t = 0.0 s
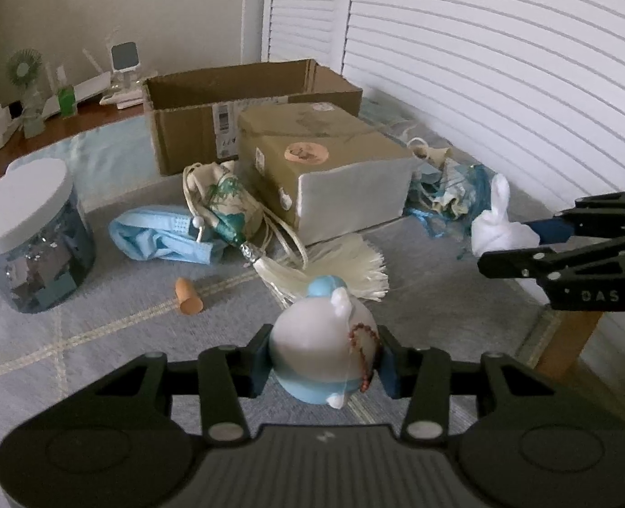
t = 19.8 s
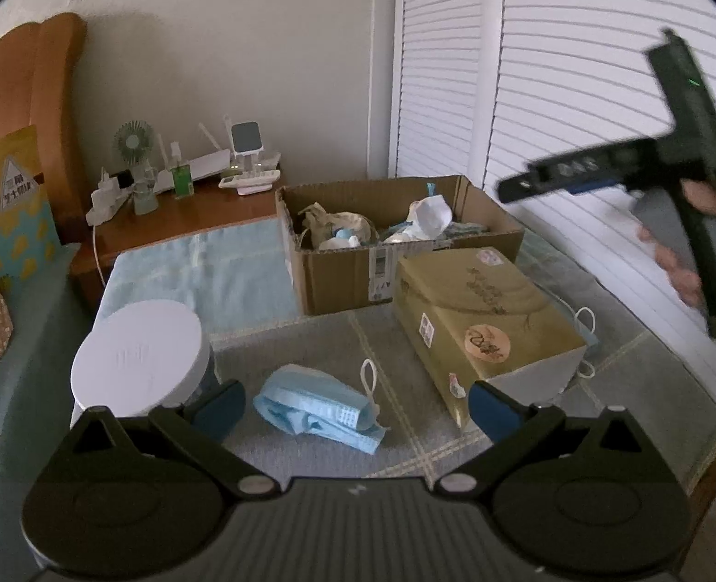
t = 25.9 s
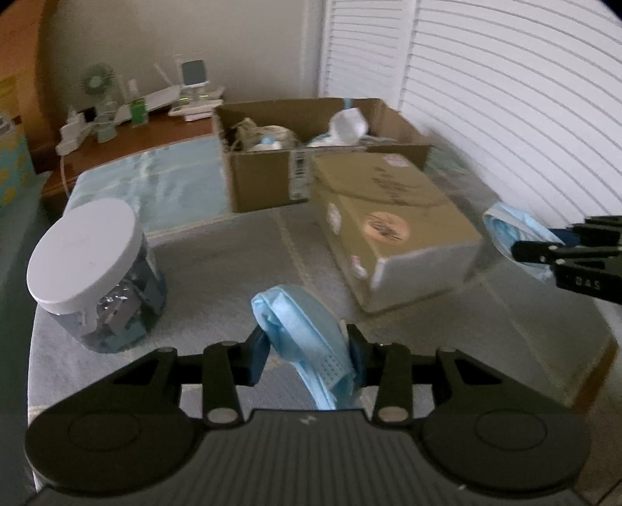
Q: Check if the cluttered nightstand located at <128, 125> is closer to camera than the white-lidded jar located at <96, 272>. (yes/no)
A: No.
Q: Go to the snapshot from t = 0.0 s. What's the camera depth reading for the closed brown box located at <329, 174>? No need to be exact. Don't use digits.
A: Twenty-one centimetres.
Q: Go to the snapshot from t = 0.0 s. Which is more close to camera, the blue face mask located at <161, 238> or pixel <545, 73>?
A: The blue face mask located at <161, 238>.
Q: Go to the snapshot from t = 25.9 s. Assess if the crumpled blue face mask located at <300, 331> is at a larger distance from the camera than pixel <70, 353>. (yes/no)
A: No.
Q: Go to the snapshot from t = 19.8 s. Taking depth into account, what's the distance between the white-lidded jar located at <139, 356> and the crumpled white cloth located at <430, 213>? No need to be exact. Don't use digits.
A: Twenty-six centimetres.
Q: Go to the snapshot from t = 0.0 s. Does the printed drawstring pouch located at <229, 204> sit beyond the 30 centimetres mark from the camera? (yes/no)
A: No.
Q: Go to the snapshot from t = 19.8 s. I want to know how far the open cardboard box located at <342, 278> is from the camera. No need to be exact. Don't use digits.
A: Twenty-eight centimetres.
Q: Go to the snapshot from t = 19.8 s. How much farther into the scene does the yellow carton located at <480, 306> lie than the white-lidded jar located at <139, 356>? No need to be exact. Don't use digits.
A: Five centimetres.
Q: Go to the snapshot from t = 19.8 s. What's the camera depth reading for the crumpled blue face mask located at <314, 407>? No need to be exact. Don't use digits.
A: Nineteen centimetres.
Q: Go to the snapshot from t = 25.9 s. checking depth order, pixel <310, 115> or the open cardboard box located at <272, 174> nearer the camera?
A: The open cardboard box located at <272, 174>.
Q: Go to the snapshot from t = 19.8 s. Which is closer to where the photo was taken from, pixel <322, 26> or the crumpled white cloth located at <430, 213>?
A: The crumpled white cloth located at <430, 213>.
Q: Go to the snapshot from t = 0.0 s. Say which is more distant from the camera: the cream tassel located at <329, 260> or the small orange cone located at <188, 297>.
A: The cream tassel.
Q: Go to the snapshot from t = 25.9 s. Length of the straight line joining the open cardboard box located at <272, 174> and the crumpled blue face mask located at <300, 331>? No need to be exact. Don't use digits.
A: Eighteen centimetres.
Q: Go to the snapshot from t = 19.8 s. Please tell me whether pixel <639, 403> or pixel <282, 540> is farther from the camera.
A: Pixel <639, 403>.
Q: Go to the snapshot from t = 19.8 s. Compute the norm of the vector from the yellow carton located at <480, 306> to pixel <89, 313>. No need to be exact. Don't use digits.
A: Seventy-two centimetres.
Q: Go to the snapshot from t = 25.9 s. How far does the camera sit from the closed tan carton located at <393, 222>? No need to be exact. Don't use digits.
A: Nineteen centimetres.
